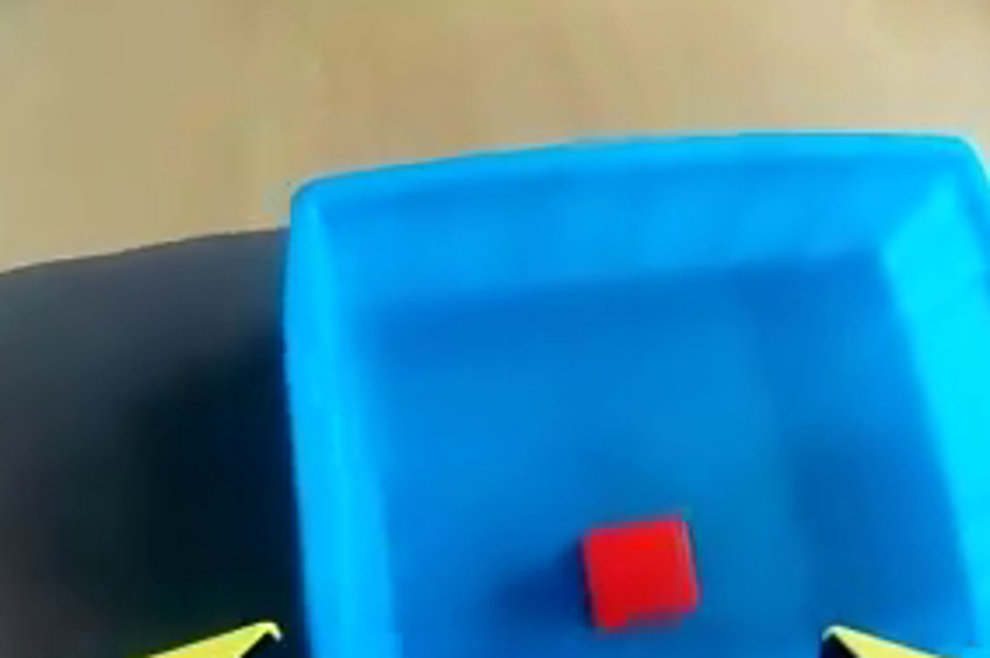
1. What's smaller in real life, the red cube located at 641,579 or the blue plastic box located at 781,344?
red cube
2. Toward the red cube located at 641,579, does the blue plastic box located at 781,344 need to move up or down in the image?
down
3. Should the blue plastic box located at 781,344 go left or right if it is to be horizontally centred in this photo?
left
